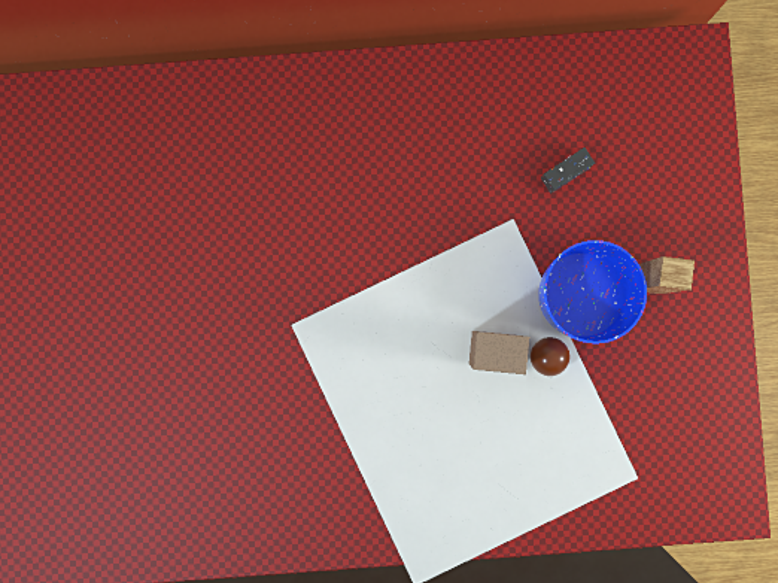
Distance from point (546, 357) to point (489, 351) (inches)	4.4
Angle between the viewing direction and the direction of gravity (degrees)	6
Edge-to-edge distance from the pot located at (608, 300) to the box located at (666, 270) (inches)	0.3
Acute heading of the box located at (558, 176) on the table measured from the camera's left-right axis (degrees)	33
